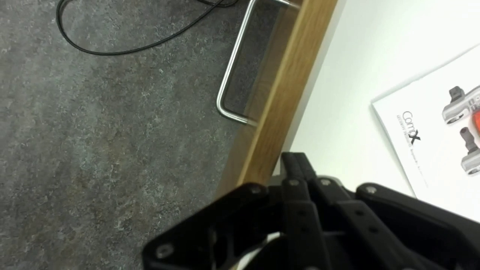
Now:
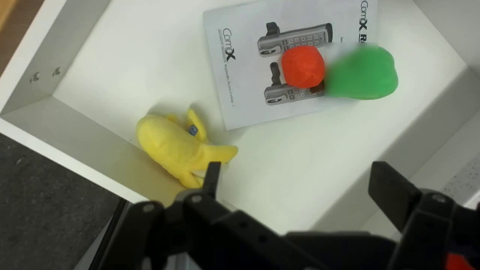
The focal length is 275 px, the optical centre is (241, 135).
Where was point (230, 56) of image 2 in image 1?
[414, 138]
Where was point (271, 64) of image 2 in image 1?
[461, 131]
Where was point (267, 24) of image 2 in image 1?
[450, 91]
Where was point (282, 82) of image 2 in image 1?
[479, 146]
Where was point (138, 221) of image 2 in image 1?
on the gripper
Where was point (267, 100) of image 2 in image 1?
[468, 172]
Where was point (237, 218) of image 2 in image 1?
on the gripper
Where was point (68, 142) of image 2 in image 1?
out of view
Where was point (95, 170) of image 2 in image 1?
out of view
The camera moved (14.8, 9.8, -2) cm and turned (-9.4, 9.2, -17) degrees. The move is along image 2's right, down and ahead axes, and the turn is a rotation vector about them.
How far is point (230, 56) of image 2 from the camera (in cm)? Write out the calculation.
Match in image 1: (414, 138)
Lens distortion: small
Corrected for the turn = (414, 138) rotated by (9.4, -9.2, 17) degrees = (357, 135)
Disparity in x = 357 - 230 = 127 px
Pixels from centre = 357 - 241 = 116 px
Depth = (focal length · move right - pixels from centre · move ahead) / disparity = (275 · 14.8 - 116 · (-2)) / 127 = (4070 - (-232)) / 127 = 4302 / 127 = 33.9 cm
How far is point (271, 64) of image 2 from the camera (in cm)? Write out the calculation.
Match in image 1: (461, 131)
Lens distortion: small
Corrected for the turn = (461, 131) rotated by (9.4, -9.2, 17) degrees = (395, 141)
Disparity in x = 395 - 271 = 124 px
Pixels from centre = 395 - 241 = 154 px
Depth = (focal length · move right - pixels from centre · move ahead) / disparity = (275 · 14.8 - 154 · (-2)) / 124 = (4070 - (-308)) / 124 = 4378 / 124 = 35.3 cm
